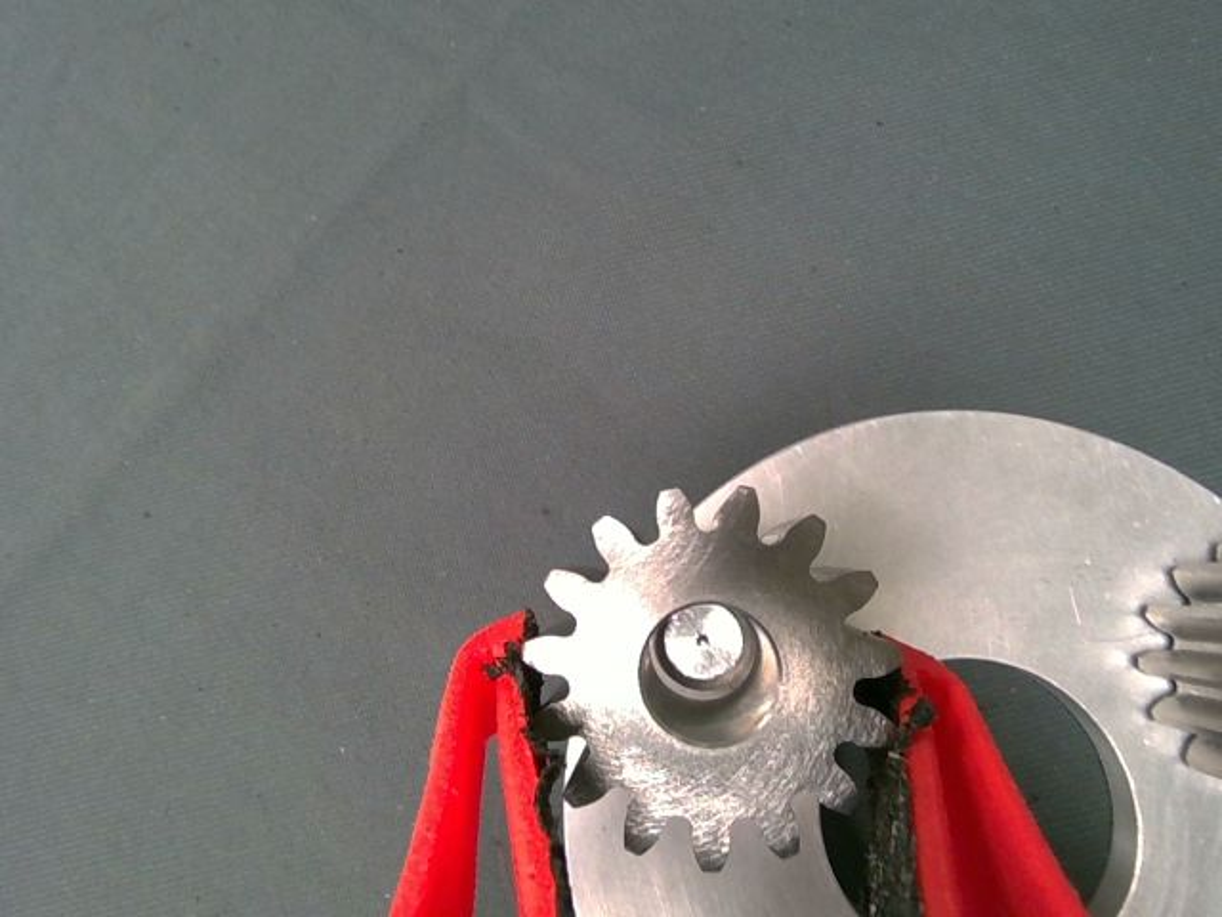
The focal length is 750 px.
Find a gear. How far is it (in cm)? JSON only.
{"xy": [711, 663], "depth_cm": 8.5}
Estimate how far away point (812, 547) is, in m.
0.080
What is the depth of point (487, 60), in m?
0.160
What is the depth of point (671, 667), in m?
0.085
